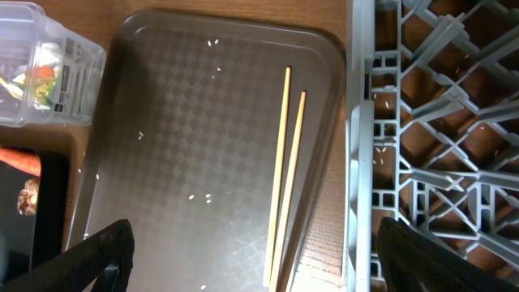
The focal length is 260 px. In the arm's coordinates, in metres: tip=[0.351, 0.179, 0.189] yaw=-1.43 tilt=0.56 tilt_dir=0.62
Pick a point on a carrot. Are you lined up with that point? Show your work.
Carrot: pixel (24, 161)
Where the gripper would land: (308, 188)
Gap right in the picture ≈ -0.388 m
Gap up in the picture ≈ 0.028 m
Picture right, in the arm's axes = (cos(yaw), sin(yaw)) = (cos(-1.43), sin(-1.43)) = (0.140, -0.990)
Picture up, in the arm's axes = (-sin(yaw), cos(yaw)) = (0.990, 0.140)
Move = gap right × picture right + gap up × picture up = -0.388 × (0.140, -0.990) + 0.028 × (0.990, 0.140) = (-0.027, 0.388) m
Target = tip + move = (0.351, 0.179) + (-0.027, 0.388) = (0.324, 0.567) m
Distance to move = √((-0.027)² + 0.388²) = 0.389 m
Lined up (within 0.02 m)? 0.389 ≥ 0.02, so no
